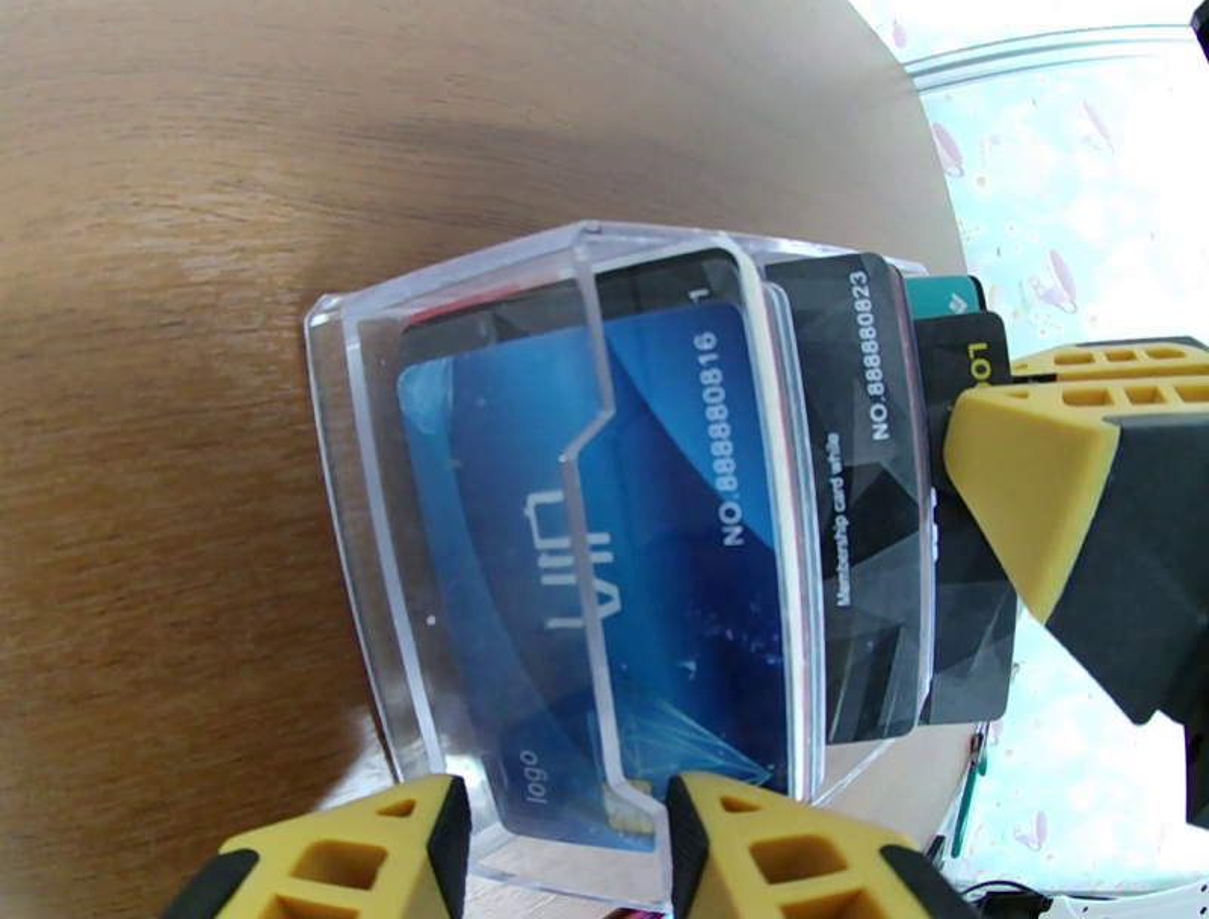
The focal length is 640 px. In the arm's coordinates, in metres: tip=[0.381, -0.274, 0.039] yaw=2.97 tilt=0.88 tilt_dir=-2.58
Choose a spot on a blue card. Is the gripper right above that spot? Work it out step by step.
Blue card: at (605, 558)
Going straight down, the gripper lands at: (594, 789)
Offset right in the image ≈ -0.012 m
Offset up in the image ≈ 0.038 m
Image right, in the arm's axes = (cos(yaw), sin(yaw)) = (cos(2.97), sin(2.97)) = (-0.985, 0.171)
Image up, in the arm's axes = (-sin(yaw), cos(yaw)) = (-0.171, -0.985)
Move = offset right * image right + offset up * image up = -0.012 * (-0.985, 0.171) + 0.038 * (-0.171, -0.985) = (0.005, -0.039) m
Goal = tip + move = (0.381, -0.274) + (0.005, -0.039) = (0.386, -0.313) m
Length of the move = sqrt(0.005^2 + (-0.039)^2) = 0.039 m
Lined up (within 0.02 m)? 0.039 >= 0.02, so no
